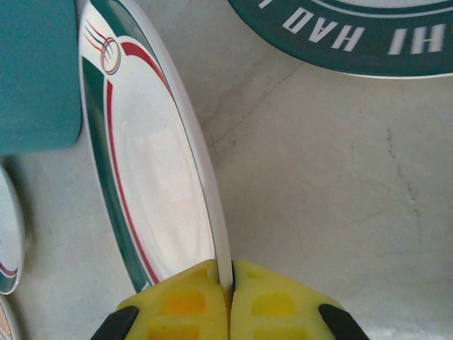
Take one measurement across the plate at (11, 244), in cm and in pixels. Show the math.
Real size ≈ 12.9 cm
Opposite edges: (12, 183), (12, 291)
Size in the image = 291 - 183 = 108 px
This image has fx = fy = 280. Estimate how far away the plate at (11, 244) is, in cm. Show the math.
Depth = focal length · real size / size in the image = 280 · 12.9 / 108 = 33.4 cm
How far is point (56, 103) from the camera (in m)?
0.213
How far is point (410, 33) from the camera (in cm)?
9.3
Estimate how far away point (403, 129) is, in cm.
10.5
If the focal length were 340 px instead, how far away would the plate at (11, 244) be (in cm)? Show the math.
Depth = focal length · real size / size in the image = 340 · 12.9 / 108 = 40.6 cm
